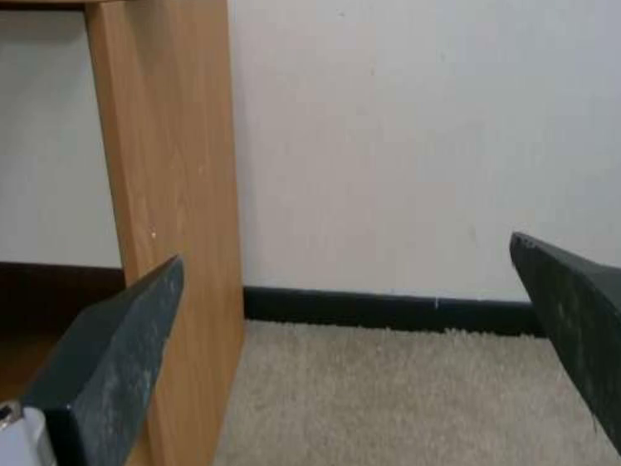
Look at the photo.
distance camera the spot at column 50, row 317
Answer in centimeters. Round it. 65cm
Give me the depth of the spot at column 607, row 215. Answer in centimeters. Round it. 69cm
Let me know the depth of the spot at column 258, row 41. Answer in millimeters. 617mm
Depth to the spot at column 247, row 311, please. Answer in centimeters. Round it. 78cm
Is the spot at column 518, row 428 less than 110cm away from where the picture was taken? yes
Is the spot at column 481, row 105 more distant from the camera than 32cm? yes
